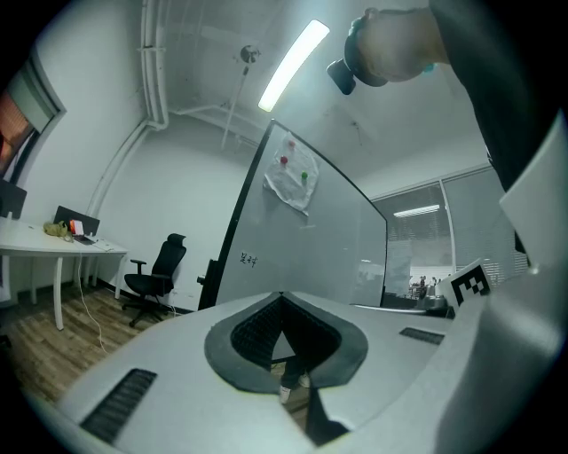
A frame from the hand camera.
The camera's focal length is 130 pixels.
Can you tell how far pixel (x=165, y=185) is from the camera? (Unit: m) Answer in a sentence.

The z-distance from the camera to pixel (x=165, y=185) is 1.69m.

Length of the straight line joining pixel (x=287, y=162) and pixel (x=395, y=284)? (Unit: m) Answer in a sentence.

The distance separating pixel (x=287, y=162) and pixel (x=395, y=284) is roughly 1.87m.

Is pixel (x=193, y=144) more than 1m from where the picture was taken?

yes

Camera-to-pixel (x=306, y=178) range? (Unit: m) Answer in a sentence.

The image puts pixel (x=306, y=178) at a depth of 0.51m.

How do pixel (x=395, y=284) and pixel (x=287, y=162) compare, which is closer to the camera? Answer in a sentence.

Between pixel (x=395, y=284) and pixel (x=287, y=162), the one that comes first in depth is pixel (x=287, y=162).

Which is farther out, pixel (x=221, y=245) or pixel (x=303, y=156)? Answer in a sentence.

Ranking pixel (x=221, y=245) and pixel (x=303, y=156) by depth, the farther comes out as pixel (x=221, y=245).

